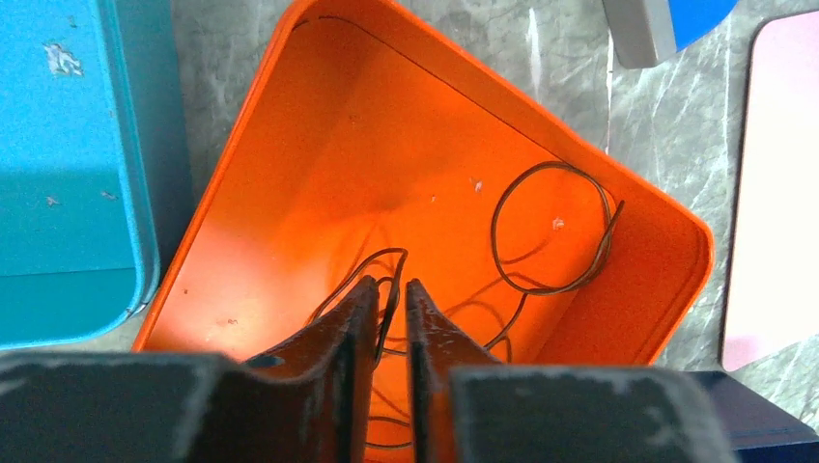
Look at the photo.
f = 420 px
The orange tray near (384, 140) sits 6.1 centimetres from the gripper's fingertips.
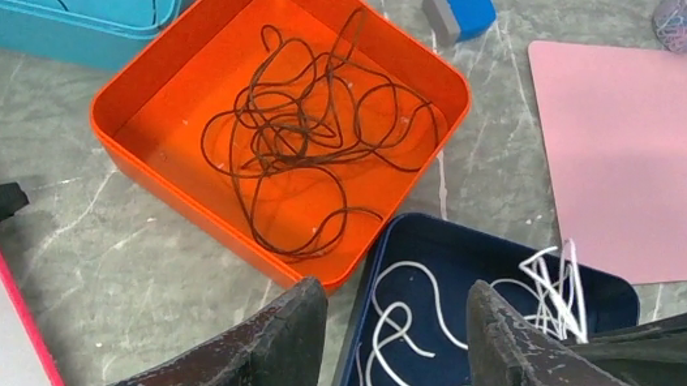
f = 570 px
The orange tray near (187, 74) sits 32.1 centimetres from the gripper's fingertips.
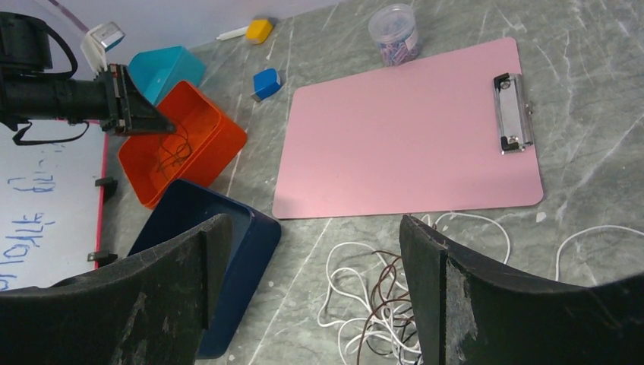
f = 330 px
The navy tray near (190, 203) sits 41.7 centimetres from the gripper's fingertips.
